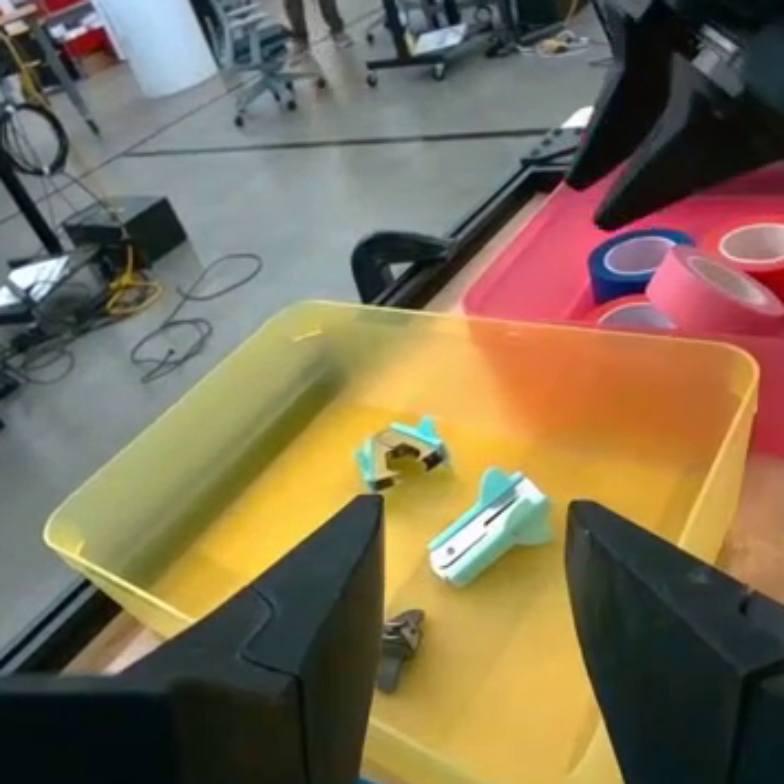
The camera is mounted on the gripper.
**Relative to the yellow bin at (604,409), is steering to the right a move toward or away from it?
[A] away from [B] toward**
B

**Should someone push the red tape roll at (769,246) leftward, as the camera sees it, to bring it within the gripper's reach?
[A] yes [B] no**
A

